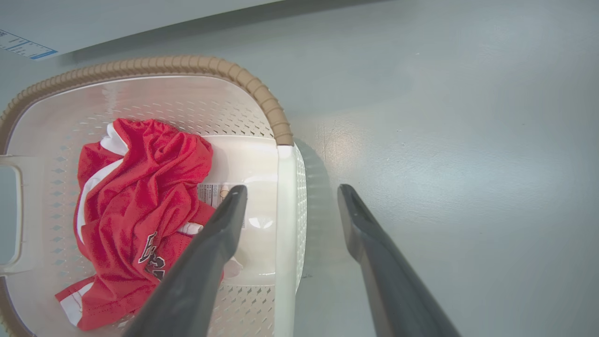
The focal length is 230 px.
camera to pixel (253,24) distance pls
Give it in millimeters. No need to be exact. 317
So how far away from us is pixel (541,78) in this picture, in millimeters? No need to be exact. 236
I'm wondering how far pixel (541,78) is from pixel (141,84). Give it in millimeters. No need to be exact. 399
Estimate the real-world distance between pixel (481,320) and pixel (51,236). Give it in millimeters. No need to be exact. 473
